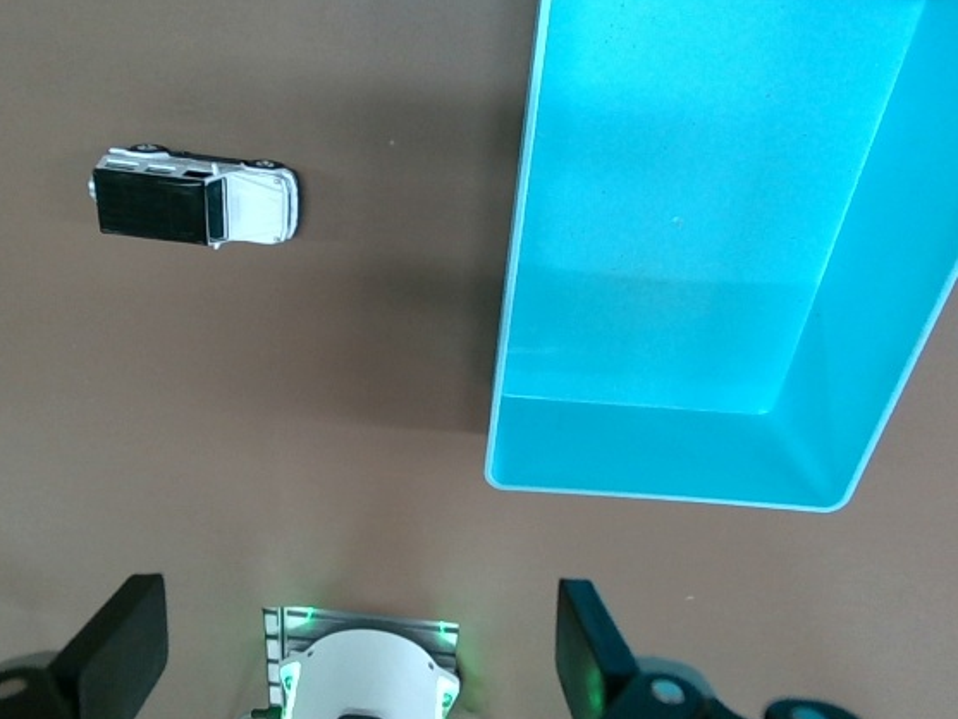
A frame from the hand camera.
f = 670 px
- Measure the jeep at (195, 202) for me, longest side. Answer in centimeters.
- 13.3 cm
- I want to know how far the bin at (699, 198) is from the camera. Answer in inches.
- 17.4 in
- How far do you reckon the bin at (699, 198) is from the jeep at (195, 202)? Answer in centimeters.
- 32.8 cm
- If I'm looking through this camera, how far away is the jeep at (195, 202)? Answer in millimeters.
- 411 mm
